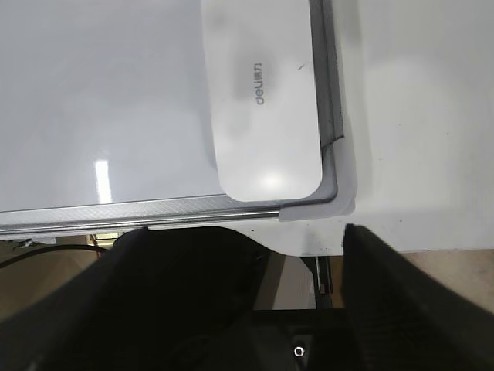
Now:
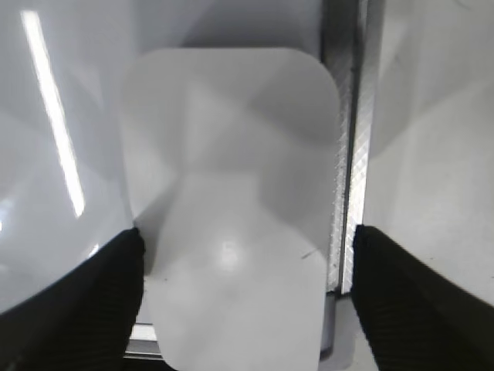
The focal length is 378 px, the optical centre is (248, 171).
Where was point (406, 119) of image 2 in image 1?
[359, 21]
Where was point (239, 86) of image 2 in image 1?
out of view
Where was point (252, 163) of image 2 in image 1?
[266, 12]
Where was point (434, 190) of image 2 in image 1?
[388, 66]
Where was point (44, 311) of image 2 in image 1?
on the gripper
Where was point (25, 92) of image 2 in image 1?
[147, 31]
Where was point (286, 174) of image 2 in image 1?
[284, 16]
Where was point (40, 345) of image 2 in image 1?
on the gripper
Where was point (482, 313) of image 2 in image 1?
on the gripper
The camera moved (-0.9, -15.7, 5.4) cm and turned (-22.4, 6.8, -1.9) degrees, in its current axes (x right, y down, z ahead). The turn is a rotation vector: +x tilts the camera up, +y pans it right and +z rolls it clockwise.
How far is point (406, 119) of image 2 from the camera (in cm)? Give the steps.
In image 1: (359, 21)
Lens distortion: small
Corrected for the turn = (359, 21) rotated by (22.4, -6.8, 1.9) degrees = (344, -180)
Parallax in y = -180 - 119 = -299 px
Pixels from centre = -180 - 171 = -351 px
Depth = (focal length * move down - pixels from centre * move ahead) / parallax = (378 * (-15.7) - (-351) * 5.4) / (-299) = (-5934.6 - (-1895.4)) / (-299) = -4039.2 / (-299) = 13.5 cm
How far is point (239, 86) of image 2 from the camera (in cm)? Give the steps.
In image 1: out of view, so can't triangulate
Depth by eye ~ 10.1 cm
